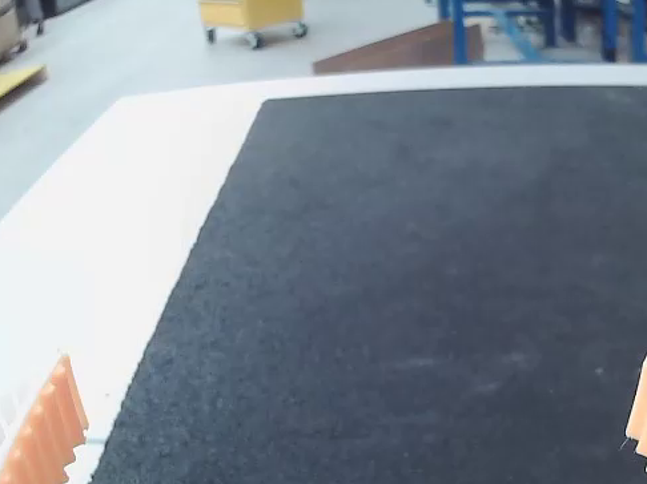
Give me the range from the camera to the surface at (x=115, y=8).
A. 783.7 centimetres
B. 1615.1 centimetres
A
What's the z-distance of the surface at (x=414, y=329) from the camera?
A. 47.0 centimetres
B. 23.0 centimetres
A
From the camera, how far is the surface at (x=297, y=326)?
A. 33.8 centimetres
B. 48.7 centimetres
B
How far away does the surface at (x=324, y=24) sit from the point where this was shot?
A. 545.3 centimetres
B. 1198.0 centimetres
A
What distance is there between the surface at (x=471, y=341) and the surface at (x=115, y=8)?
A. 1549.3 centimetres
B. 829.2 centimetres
B
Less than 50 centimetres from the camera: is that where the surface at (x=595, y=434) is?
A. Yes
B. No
A
